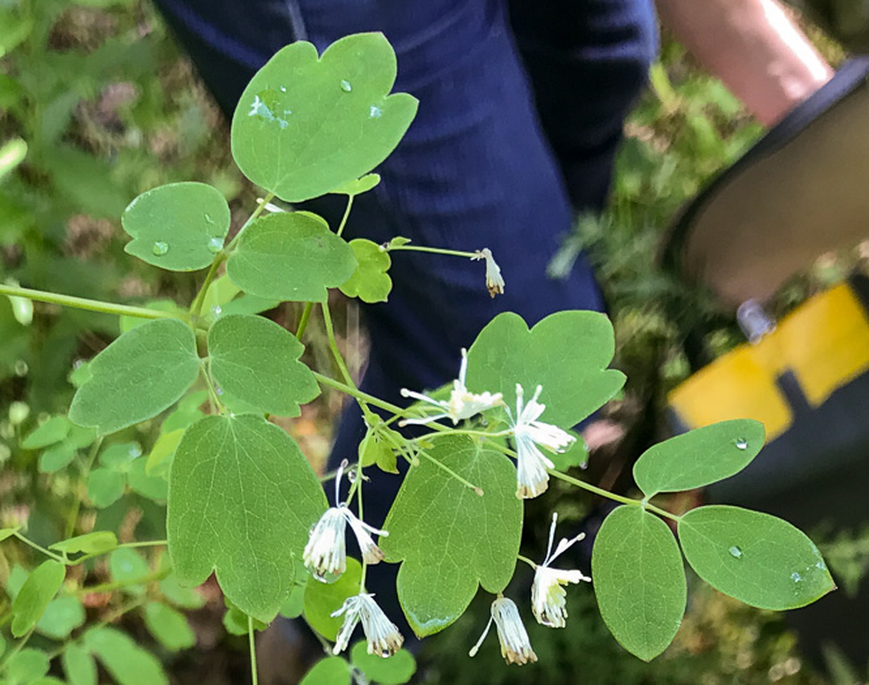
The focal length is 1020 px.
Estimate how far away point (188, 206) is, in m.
0.17
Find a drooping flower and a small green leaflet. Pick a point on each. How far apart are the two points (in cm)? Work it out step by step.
Drooping flower: at (333, 540), depth ≈ 15.9 cm
Small green leaflet: at (240, 509), depth ≈ 16.0 cm
Offset in the image plane ≈ 1.5 cm
Depth offset = 16.0 - 15.9 = 0.1 cm
Total distance = sqrt(offset in the image plane^2 + depth offset^2) = sqrt(1.5^2 + 0.1^2) = 1.5 cm
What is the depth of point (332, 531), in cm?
15.9
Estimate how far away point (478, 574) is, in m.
0.17
